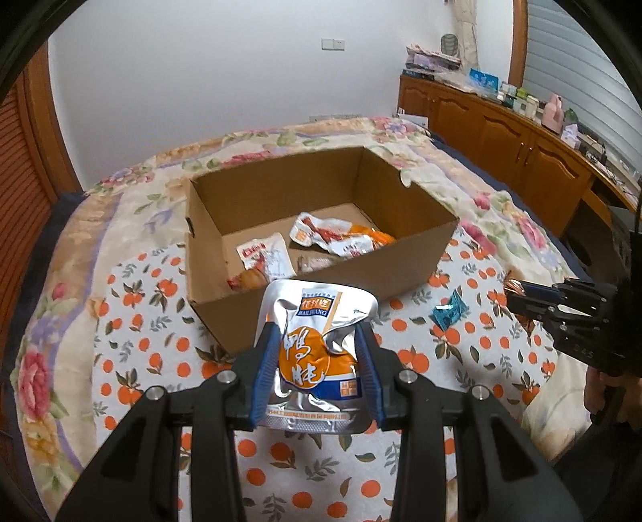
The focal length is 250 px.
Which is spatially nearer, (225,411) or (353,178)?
(225,411)

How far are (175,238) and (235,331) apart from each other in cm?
33.0

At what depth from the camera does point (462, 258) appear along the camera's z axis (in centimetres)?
39.2

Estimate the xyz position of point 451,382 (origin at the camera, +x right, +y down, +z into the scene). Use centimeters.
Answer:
(16.4, 14.4, 24.9)

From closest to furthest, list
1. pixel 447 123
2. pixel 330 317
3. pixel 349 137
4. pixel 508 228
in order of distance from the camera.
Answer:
pixel 330 317, pixel 508 228, pixel 349 137, pixel 447 123

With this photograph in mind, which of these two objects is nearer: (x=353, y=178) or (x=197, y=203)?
(x=197, y=203)

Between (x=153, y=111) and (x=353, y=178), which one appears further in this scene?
(x=153, y=111)

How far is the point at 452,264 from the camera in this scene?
1.259 feet

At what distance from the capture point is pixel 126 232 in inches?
17.75

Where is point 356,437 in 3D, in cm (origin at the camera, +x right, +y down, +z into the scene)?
(3.9, 18.0, 21.3)

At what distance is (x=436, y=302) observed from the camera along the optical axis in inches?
13.09

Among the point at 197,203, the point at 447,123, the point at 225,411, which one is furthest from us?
the point at 447,123

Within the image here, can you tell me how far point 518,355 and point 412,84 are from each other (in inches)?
76.84

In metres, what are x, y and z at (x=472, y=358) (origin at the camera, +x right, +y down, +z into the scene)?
(0.206, 0.123, 0.269)

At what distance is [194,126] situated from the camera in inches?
50.45

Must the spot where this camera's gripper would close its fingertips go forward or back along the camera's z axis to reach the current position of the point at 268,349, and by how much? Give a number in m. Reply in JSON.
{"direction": "back", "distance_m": 0.034}

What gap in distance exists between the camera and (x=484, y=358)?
0.267m

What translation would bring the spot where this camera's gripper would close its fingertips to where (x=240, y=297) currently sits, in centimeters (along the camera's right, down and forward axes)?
(-6.4, -0.9, 6.4)

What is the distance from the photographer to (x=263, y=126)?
4.884 feet

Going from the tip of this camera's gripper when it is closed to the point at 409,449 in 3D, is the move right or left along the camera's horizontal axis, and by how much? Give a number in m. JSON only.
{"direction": "right", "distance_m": 0.023}

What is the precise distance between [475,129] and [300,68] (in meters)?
1.188

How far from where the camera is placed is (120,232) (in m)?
0.445

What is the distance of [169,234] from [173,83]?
4.339ft

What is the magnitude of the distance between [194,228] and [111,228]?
41.6cm

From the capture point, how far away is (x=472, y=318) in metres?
0.312

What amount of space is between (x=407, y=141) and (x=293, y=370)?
985mm

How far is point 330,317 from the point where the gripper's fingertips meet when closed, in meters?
0.015
